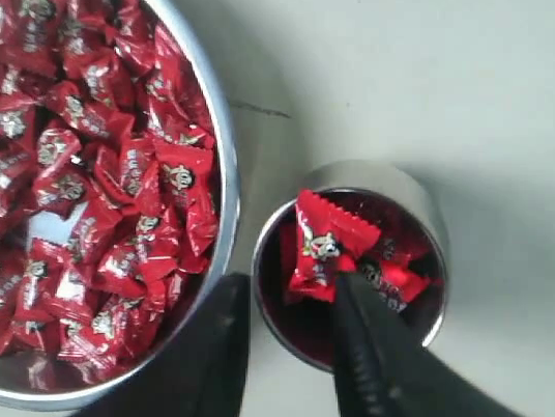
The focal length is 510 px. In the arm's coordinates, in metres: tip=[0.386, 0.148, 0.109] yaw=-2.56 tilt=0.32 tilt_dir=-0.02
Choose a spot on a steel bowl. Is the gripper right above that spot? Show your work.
Steel bowl: at (30, 381)
Where the gripper would land: (327, 248)
Offset right in the picture ≈ -0.160 m
Offset up in the picture ≈ -0.103 m
Picture right, in the arm's axes = (cos(yaw), sin(yaw)) = (cos(-2.56), sin(-2.56)) = (-0.836, -0.549)
Picture up, in the arm's axes = (-sin(yaw), cos(yaw)) = (0.549, -0.836)
Move = offset right * picture right + offset up * picture up = -0.160 * (-0.836, -0.549) + (-0.103) * (0.549, -0.836) = (0.077, 0.174) m
New position = tip + move = (0.386, 0.148) + (0.077, 0.174) = (0.463, 0.322) m
Length of the move = sqrt(0.077^2 + 0.174^2) = 0.190 m
Lined up (within 0.02 m)? 0.190 >= 0.02, so no
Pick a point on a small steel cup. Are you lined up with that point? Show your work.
Small steel cup: at (301, 324)
Where the gripper would land: (327, 248)
Offset right in the picture ≈ -0.012 m
Offset up in the picture ≈ -0.036 m
Picture right, in the arm's axes = (cos(yaw), sin(yaw)) = (cos(-2.56), sin(-2.56)) = (-0.836, -0.549)
Picture up, in the arm's axes = (-sin(yaw), cos(yaw)) = (0.549, -0.836)
Move = offset right * picture right + offset up * picture up = -0.012 * (-0.836, -0.549) + (-0.036) * (0.549, -0.836) = (-0.010, 0.037) m
New position = tip + move = (0.386, 0.148) + (-0.010, 0.037) = (0.376, 0.185) m
Length of the move = sqrt((-0.010)^2 + 0.037^2) = 0.038 m
Lined up (within 0.02 m)? 0.038 >= 0.02, so no
